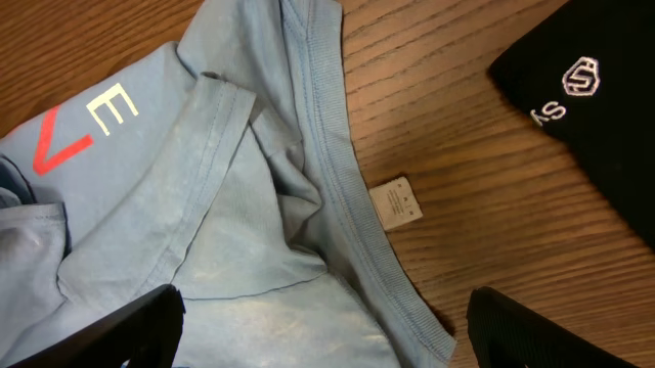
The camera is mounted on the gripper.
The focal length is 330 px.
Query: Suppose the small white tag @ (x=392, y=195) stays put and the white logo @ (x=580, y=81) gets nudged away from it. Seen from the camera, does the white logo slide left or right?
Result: right
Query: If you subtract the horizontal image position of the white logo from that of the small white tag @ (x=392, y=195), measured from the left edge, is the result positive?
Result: no
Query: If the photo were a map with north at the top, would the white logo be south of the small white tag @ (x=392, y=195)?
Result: no
